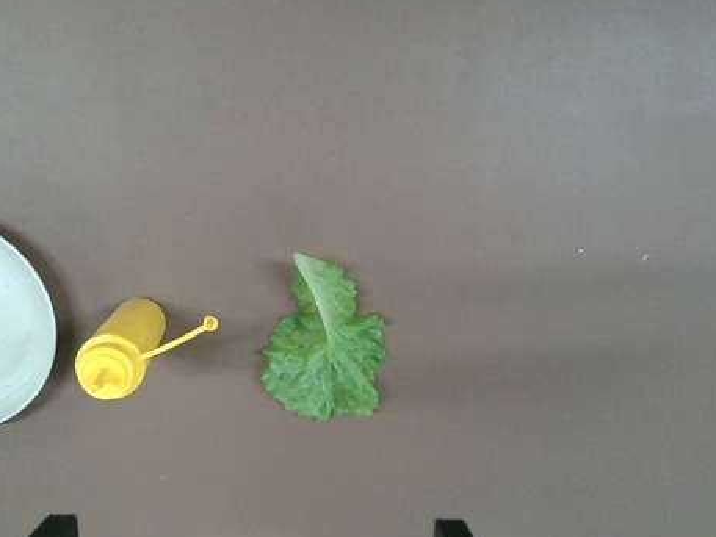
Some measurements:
Q: What's the sideways correction so the jaws line up with the yellow squeeze bottle near [115, 357]?
A. 0.113 m right B. 0.113 m left
A: B.
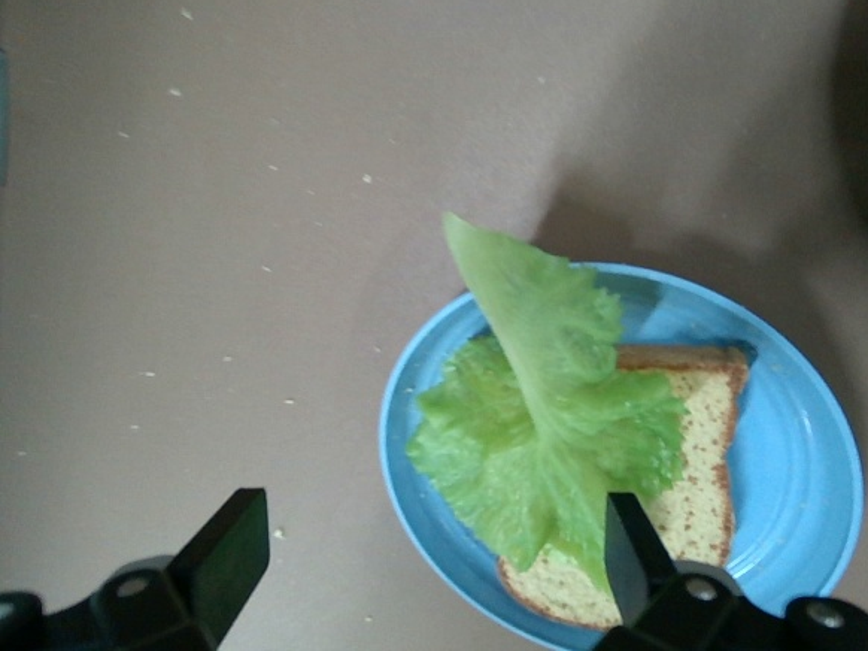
Q: What's the sideways correction so the jaws line up with the blue plate near [794, 456]?
A. 0.134 m right B. 0.134 m left
A: A.
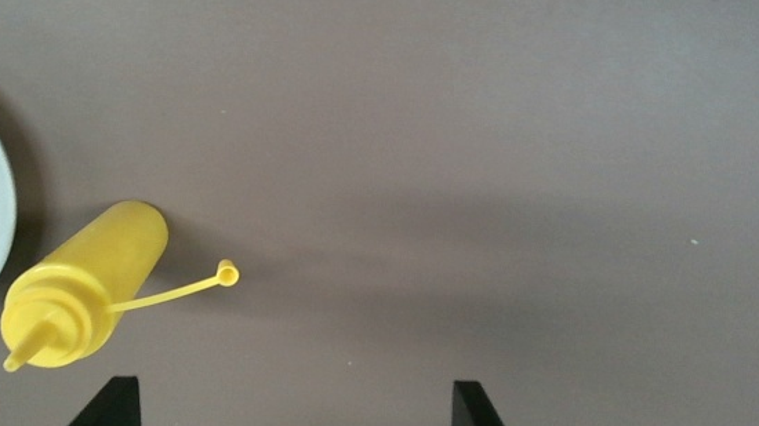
Q: What's the sideways correction so the jaws line up with the yellow squeeze bottle near [66, 305]?
A. 0.103 m right B. 0.103 m left
A: B.
